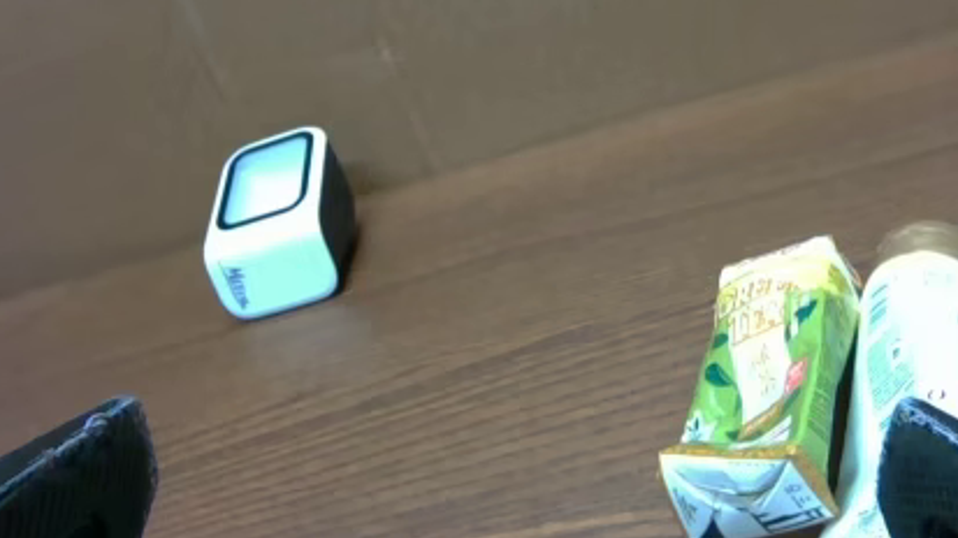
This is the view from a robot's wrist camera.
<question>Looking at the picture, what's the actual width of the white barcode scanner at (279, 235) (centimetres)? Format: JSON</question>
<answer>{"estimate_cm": 11.2}</answer>
